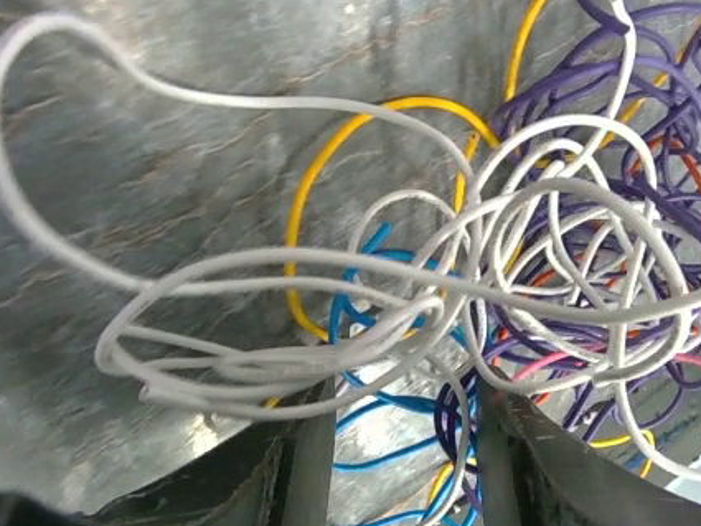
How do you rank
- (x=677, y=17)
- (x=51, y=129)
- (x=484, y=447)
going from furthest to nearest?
(x=677, y=17), (x=484, y=447), (x=51, y=129)

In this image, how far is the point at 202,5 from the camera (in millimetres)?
103

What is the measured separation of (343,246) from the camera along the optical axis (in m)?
0.139

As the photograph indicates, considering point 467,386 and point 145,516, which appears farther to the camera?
point 467,386

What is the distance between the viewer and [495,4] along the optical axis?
136mm

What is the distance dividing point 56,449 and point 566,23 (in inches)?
5.53

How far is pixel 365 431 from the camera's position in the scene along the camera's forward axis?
0.554 ft

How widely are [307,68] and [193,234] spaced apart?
36 mm

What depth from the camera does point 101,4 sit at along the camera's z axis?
0.311ft

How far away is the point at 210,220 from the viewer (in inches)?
4.64

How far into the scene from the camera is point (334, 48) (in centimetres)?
11.9

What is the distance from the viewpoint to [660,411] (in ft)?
0.991

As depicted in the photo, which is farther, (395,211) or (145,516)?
(395,211)

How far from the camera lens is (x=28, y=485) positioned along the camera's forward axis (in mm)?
118

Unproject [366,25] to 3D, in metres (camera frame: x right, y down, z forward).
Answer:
(0.003, -0.043, 0.121)

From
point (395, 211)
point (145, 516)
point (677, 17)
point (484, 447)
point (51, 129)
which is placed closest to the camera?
point (145, 516)

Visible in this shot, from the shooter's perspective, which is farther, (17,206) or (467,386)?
(467,386)

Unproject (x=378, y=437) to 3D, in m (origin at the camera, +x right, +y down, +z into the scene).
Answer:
(0.008, 0.048, 0.174)

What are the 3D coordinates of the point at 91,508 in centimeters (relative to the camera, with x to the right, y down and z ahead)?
(-5.0, 4.8, 12.8)

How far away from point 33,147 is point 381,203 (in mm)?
65

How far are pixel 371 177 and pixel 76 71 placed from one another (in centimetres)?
5.9

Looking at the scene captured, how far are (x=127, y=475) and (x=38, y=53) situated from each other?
0.261 feet

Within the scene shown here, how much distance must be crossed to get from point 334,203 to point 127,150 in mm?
42
